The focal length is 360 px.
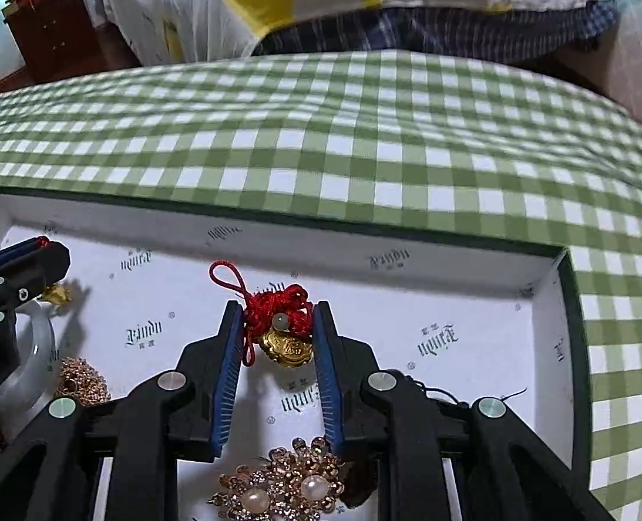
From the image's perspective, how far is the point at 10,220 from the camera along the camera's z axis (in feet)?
0.600

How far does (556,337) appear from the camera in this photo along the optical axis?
0.125 m

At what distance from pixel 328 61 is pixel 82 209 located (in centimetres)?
25.2

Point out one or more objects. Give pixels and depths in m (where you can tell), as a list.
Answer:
- white jade bangle (38, 350)
- pearl rhinestone brooch (285, 491): 0.103 m
- matching red knotted charm (279, 318): 0.121 m
- white-lined jewelry tray (484, 262): 0.142 m

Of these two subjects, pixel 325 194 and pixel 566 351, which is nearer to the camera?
pixel 566 351

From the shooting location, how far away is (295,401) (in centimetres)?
13.5

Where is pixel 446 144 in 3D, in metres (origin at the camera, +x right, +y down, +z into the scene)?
(0.078, -0.069, 0.204)

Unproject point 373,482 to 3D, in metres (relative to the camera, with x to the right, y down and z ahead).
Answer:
(0.021, 0.081, 0.113)

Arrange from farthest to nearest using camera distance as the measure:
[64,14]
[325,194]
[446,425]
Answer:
[64,14], [325,194], [446,425]

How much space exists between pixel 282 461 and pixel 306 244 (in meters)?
0.087

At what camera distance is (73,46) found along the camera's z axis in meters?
1.354

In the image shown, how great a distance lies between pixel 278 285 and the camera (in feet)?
0.531

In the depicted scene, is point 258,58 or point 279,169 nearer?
point 279,169

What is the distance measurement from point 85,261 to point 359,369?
0.162 meters

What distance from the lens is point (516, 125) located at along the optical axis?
10.19 inches

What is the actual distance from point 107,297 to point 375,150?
0.542ft

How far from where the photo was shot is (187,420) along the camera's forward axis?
0.069 m

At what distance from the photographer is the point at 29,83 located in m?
1.397
